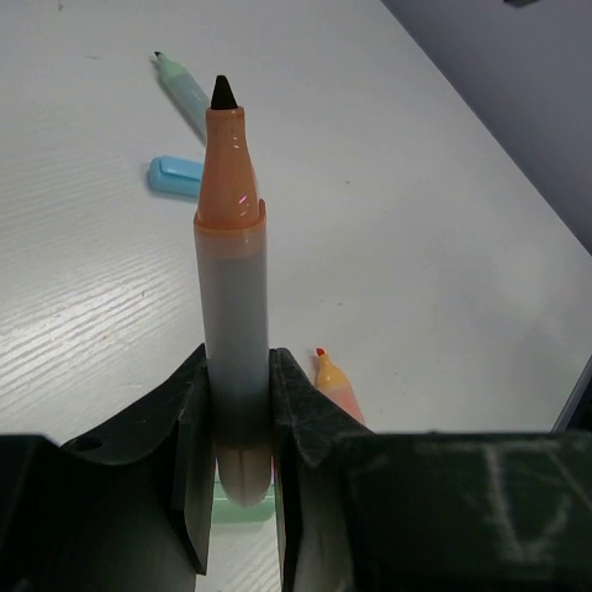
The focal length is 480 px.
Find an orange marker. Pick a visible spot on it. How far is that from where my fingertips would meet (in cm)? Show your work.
Where the fingertips would meet: at (244, 355), depth ≈ 14.9 cm
Orange marker: at (332, 382), depth ≈ 31.3 cm
Ahead = object depth − fingertip depth = 31.3 − 14.9 = 16.4 cm
Right of the fingertips ≈ 5.0 cm
Down from the fingertips ≈ 3.6 cm
Straight-line distance = √(ahead² + right² + down²) = √(16.4² + 5.0² + 3.6²) = 17.5 cm
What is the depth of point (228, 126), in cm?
8.7
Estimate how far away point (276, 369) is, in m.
0.12
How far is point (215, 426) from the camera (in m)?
0.09
